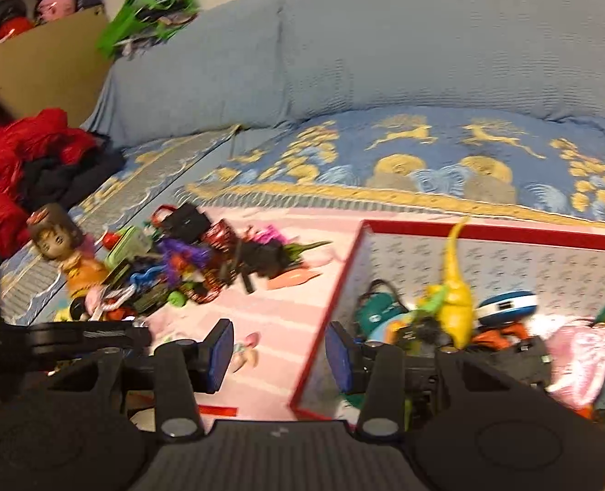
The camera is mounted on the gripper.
What depth does the camera see the red box at (504,233) at in cm? Digits only.
25.1
For this image, determine the depth of the yellow dinosaur at (454,296). (Unit: cm) Digits only.
24.1
I want to know how far the blue sofa at (417,49) is from the camera. (Unit: cm) Digits only.
78.0
